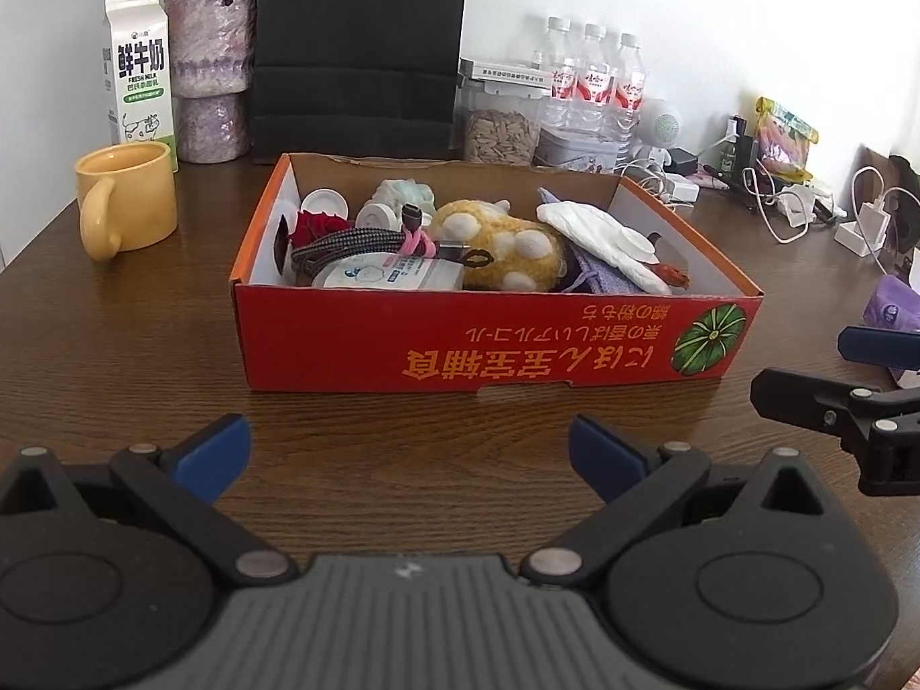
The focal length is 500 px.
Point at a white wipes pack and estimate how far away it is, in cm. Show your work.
Location: (386, 272)
Edges: (321, 270), (462, 273)
Size in the image = sqrt((462 - 321)^2 + (273 - 270)^2) = 141 px
Actual size: about 8.8 cm
Depth = focal length * actual size / size in the image = 500 * 8.8 / 141 = 31.2 cm
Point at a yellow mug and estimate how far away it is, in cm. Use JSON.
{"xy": [128, 209], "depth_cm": 37.4}
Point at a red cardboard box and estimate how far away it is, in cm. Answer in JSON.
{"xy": [480, 343], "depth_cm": 26.2}
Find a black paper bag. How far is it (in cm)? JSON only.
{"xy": [360, 42], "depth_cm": 55.3}
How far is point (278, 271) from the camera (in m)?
0.32
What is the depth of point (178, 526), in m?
0.06
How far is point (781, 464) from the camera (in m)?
0.07
